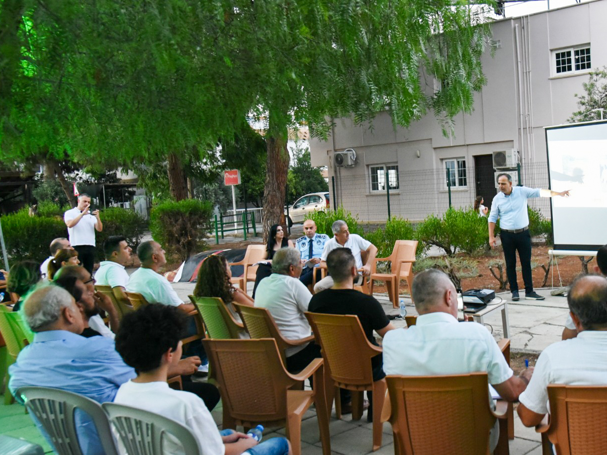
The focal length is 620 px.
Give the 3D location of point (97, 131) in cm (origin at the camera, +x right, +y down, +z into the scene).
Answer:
(-133, -62, 407)

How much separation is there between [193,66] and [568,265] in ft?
29.4

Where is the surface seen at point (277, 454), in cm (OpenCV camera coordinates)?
(-12, 106, 289)

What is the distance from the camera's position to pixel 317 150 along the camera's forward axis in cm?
2544

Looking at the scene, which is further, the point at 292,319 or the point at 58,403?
the point at 292,319

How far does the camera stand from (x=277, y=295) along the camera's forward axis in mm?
4697

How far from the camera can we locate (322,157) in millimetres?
25151

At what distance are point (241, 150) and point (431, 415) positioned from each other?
15.9 meters

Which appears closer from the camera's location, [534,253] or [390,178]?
[534,253]

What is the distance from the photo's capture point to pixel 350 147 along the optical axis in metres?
24.6

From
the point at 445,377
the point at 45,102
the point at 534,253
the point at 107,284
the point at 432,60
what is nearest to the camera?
the point at 445,377

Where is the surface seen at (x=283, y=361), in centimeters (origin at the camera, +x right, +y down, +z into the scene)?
(-12, 81, 372)

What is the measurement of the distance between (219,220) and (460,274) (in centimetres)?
1359

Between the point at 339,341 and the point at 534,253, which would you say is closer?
the point at 339,341

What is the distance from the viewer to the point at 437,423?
2.69 metres

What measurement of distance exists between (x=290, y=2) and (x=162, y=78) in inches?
42.2

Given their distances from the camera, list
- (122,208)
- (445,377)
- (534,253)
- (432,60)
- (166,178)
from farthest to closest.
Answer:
(166,178) → (122,208) → (534,253) → (432,60) → (445,377)

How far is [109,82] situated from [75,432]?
6.64 feet

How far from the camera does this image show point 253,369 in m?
3.54

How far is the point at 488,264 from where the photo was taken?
976cm

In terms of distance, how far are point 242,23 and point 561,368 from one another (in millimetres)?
2864

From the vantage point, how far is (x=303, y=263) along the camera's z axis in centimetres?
804

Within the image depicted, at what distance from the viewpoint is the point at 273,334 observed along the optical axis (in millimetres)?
4471
